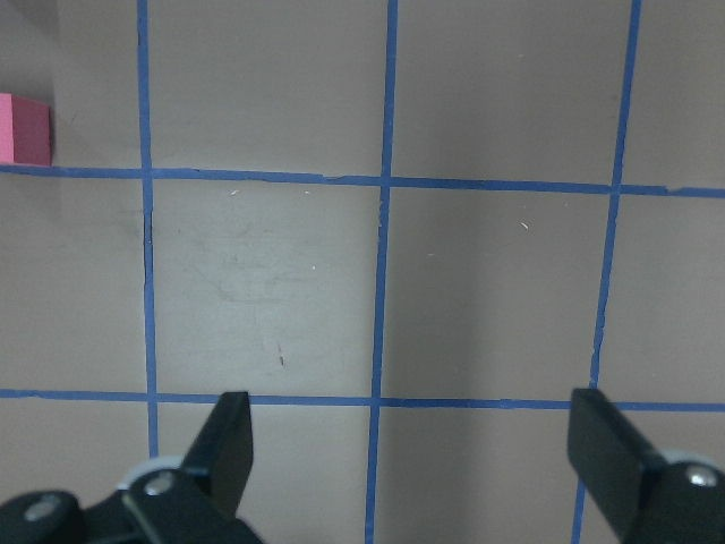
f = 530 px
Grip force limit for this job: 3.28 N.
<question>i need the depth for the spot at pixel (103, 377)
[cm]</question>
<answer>~56.4 centimeters.</answer>
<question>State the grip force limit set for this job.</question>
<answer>3.28 N</answer>
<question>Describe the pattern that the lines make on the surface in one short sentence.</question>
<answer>Blue lines cross to form a grid of large squares.</answer>
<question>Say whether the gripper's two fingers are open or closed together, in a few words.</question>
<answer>Open, spread wide apart</answer>
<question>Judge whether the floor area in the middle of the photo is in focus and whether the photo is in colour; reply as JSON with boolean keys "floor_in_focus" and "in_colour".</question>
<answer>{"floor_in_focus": true, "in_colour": true}</answer>
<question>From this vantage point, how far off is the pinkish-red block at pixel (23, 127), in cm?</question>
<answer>~48.0 centimeters.</answer>
